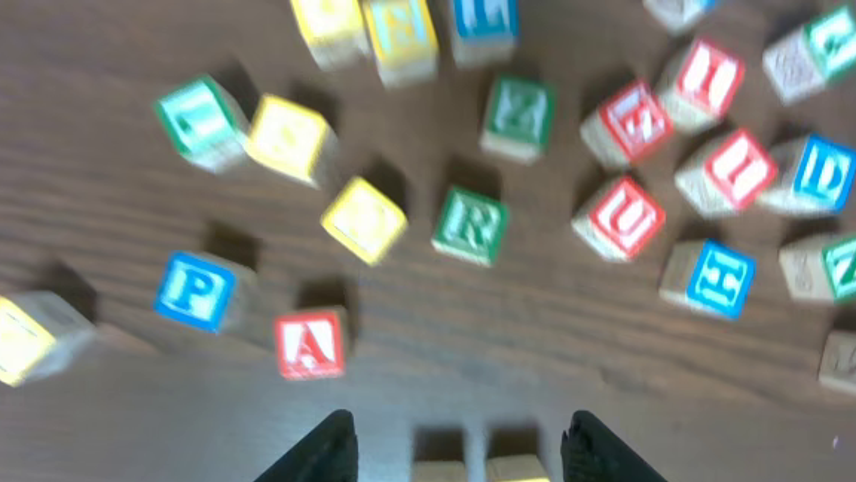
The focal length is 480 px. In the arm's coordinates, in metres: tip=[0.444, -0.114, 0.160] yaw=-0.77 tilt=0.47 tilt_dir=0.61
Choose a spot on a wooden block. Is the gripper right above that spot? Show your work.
Wooden block: at (34, 329)
Going straight down, the gripper lands at: (425, 332)
Gap right in the picture: about -0.180 m
Gap up in the picture: about 0.005 m
Picture right, in the arm's axes = (cos(yaw), sin(yaw)) = (cos(-0.77), sin(-0.77)) = (0.718, -0.696)
Picture up, in the arm's axes = (-sin(yaw), cos(yaw)) = (0.696, 0.718)
Move = gap right * picture right + gap up * picture up = -0.180 * (0.718, -0.696) + 0.005 * (0.696, 0.718) = (-0.126, 0.129) m
Goal = tip + move = (0.444, -0.114) + (-0.126, 0.129) = (0.318, 0.015) m
Distance to move = sqrt((-0.126)^2 + 0.129^2) = 0.180 m
Lined up (within 0.02 m)? 0.180 >= 0.02, so no
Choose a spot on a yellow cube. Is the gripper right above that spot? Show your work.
Yellow cube: at (293, 140)
Going straight down, the gripper lands at: (425, 332)
Gap right in the picture: about -0.064 m
Gap up in the picture: about 0.094 m
Picture right, in the arm's axes = (cos(yaw), sin(yaw)) = (cos(-0.77), sin(-0.77)) = (0.718, -0.696)
Picture up, in the arm's axes = (-sin(yaw), cos(yaw)) = (0.696, 0.718)
Move = gap right * picture right + gap up * picture up = -0.064 * (0.718, -0.696) + 0.094 * (0.696, 0.718) = (0.019, 0.112) m
Goal = tip + move = (0.444, -0.114) + (0.019, 0.112) = (0.463, -0.002) m
Distance to move = sqrt(0.019^2 + 0.112^2) = 0.114 m
Lined up (within 0.02 m)? 0.114 >= 0.02, so no
